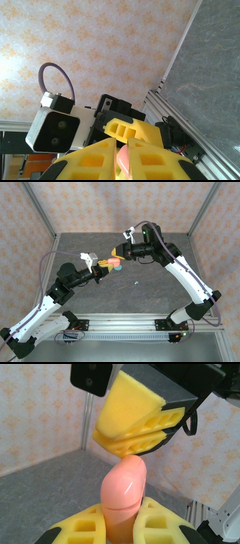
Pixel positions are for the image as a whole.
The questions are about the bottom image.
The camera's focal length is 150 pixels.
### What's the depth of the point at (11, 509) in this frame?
0.481 m

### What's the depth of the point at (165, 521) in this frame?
0.066 m

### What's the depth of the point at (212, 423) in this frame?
0.618 m

